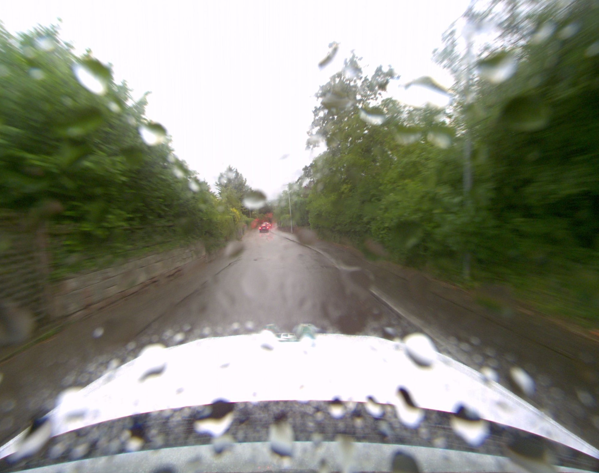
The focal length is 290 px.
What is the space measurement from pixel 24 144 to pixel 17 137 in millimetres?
206

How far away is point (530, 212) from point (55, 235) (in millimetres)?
7231

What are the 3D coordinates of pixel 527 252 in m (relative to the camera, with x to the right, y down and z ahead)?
(3.96, 0.27, 5.36)

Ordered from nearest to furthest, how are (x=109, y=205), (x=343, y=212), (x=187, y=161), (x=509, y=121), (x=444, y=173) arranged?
1. (x=509, y=121)
2. (x=109, y=205)
3. (x=444, y=173)
4. (x=187, y=161)
5. (x=343, y=212)

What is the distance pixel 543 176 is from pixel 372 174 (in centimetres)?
852

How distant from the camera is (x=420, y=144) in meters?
8.49

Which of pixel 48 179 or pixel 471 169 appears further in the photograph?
pixel 471 169

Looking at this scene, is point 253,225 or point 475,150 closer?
point 475,150

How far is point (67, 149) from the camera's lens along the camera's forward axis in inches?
180

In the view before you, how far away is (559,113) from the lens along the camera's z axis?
12.1 feet

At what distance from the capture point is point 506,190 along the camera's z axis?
4741 millimetres

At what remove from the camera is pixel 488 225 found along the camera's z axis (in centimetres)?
552

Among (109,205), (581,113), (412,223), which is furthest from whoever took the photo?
(412,223)

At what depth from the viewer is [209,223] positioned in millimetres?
12438

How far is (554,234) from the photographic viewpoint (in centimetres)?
475

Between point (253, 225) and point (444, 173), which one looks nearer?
point (444, 173)

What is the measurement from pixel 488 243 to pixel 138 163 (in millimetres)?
7080

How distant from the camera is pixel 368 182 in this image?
36.0ft

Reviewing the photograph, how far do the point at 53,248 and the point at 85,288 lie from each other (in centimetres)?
82

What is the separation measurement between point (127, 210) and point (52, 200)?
2.04 meters

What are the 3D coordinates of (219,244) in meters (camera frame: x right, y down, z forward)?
(-4.11, 0.41, 14.74)

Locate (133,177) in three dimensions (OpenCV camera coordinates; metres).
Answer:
(-3.75, -1.31, 6.34)

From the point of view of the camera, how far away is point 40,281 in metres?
4.02
